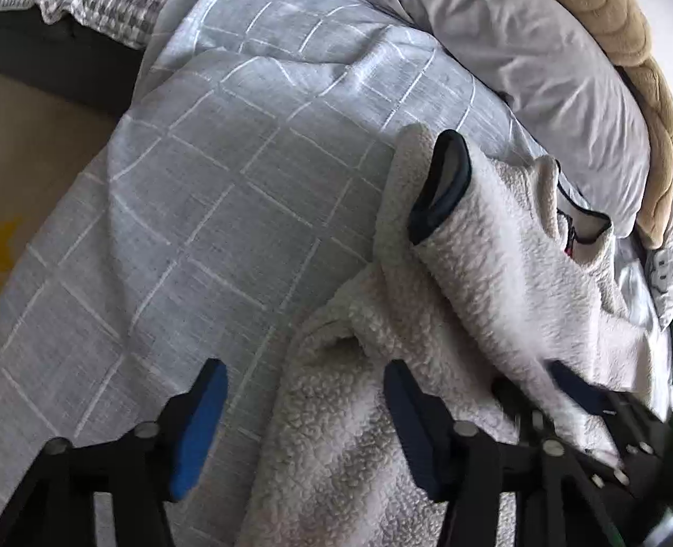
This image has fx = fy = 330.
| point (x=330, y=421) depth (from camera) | 15.7 centimetres. |
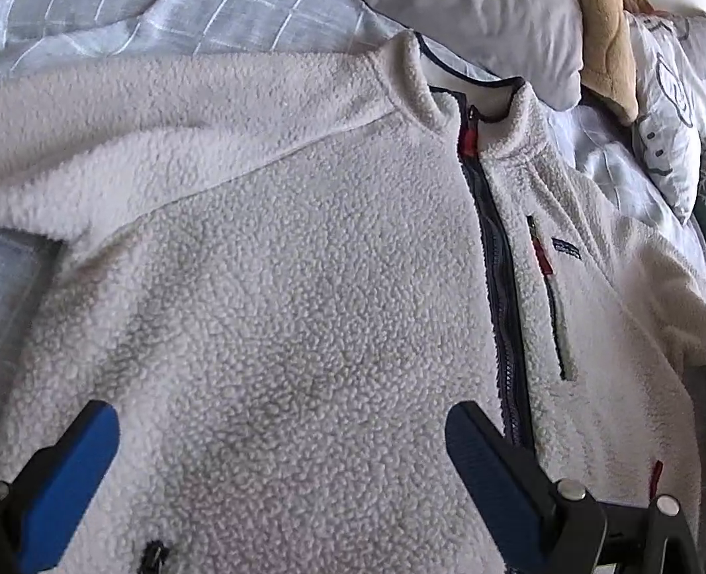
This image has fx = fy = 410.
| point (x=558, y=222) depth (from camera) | 38.0 centimetres. |
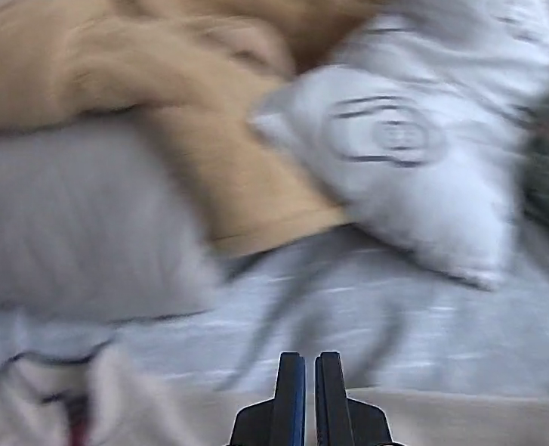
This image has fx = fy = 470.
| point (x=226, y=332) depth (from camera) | 53.2 centimetres. |
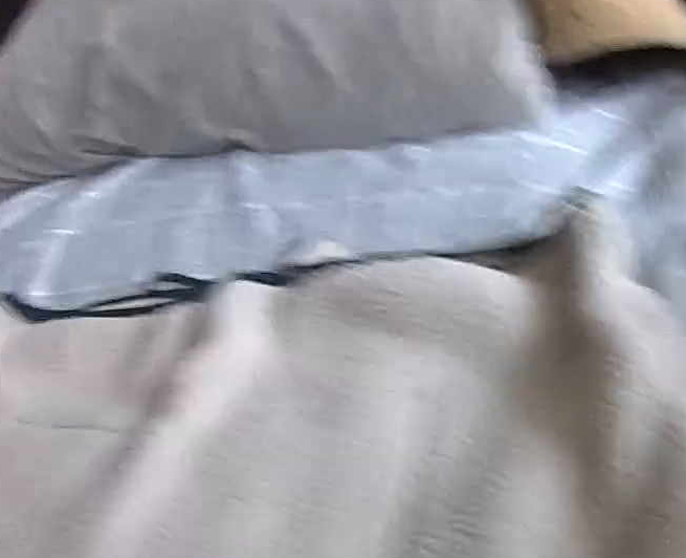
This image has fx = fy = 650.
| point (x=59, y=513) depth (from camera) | 27.2 centimetres. |
